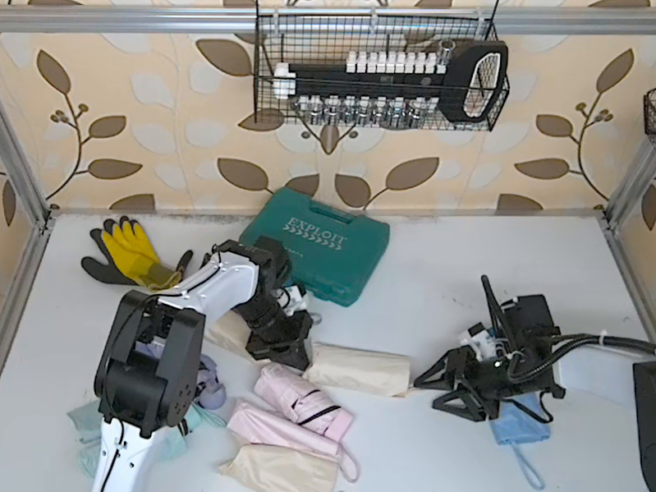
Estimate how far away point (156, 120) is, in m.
1.10
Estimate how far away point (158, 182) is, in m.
1.21
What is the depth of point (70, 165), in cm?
118.7
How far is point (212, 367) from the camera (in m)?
1.00
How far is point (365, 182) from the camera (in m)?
1.21
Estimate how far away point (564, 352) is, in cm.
68.5
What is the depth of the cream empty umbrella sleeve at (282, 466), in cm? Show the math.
Opposite edges: (230, 455), (333, 477)
Physical size ≈ 15.7 cm
Size in the image = √((333 - 230)² + (477 - 455)²) = 105 px
Focal length ≈ 600 px
Distance from the camera = focal length × physical size / size in the image = 600 × 15.7 / 105 = 89.7 cm
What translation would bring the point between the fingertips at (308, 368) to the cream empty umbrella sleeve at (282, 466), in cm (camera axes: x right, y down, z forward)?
-4.1, 12.3, -12.6
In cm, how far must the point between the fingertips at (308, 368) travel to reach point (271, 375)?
8.6
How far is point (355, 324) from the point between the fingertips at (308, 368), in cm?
12.7
